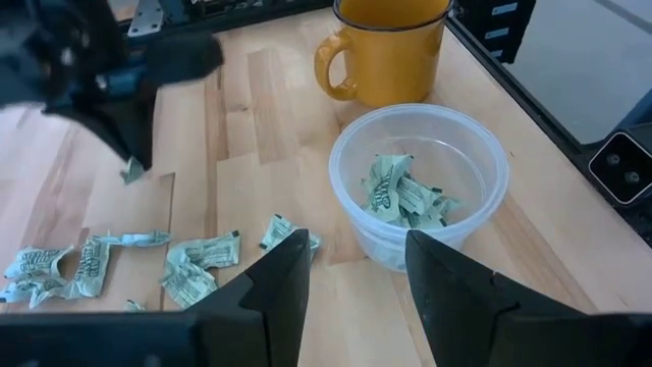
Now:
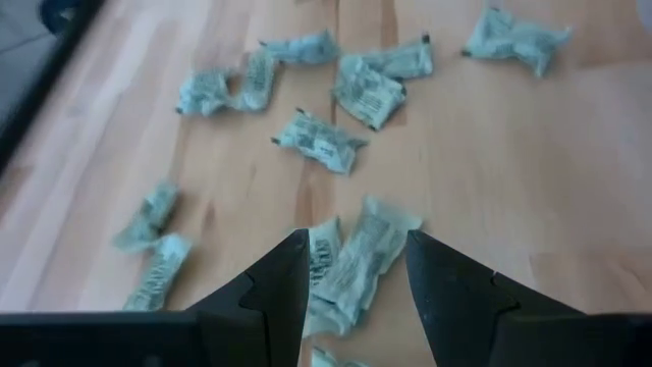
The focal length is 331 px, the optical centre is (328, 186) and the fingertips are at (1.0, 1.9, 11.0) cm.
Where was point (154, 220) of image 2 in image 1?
out of view
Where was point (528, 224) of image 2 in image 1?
out of view
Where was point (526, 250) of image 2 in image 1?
out of view
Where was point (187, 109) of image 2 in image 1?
[12, 298]
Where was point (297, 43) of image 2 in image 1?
[130, 239]
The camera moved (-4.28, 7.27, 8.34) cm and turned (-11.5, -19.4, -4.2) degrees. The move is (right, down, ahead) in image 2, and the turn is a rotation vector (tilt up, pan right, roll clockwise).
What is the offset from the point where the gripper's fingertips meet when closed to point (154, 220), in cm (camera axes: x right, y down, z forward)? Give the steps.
Match in image 1: out of view, so can't triangulate
Depth: about 21.1 cm
Right of the camera = (x - centre x) * depth / focal length = (154 - 328) * 21.1 / 331 = -11.1 cm
Down from the camera = (y - centre y) * depth / focal length = (220 - 186) * 21.1 / 331 = 2.2 cm
From the fingertips = (right, down, depth) - fingertips = (-11.1, 2.2, 21.1) - (1.0, 1.9, 11.0) = (-12.1, 0.3, 10.1) cm
Between the fingers? no
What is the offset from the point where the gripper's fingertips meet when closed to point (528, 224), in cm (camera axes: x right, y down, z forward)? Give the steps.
Match in image 1: out of view, so can't triangulate
Depth: about 14.2 cm
Right of the camera = (x - centre x) * depth / focal length = (528 - 328) * 14.2 / 331 = 8.6 cm
Down from the camera = (y - centre y) * depth / focal length = (224 - 186) * 14.2 / 331 = 1.6 cm
From the fingertips = (right, down, depth) - fingertips = (8.6, 1.6, 14.2) - (1.0, 1.9, 11.0) = (7.6, -0.3, 3.2) cm
Between the fingers? no
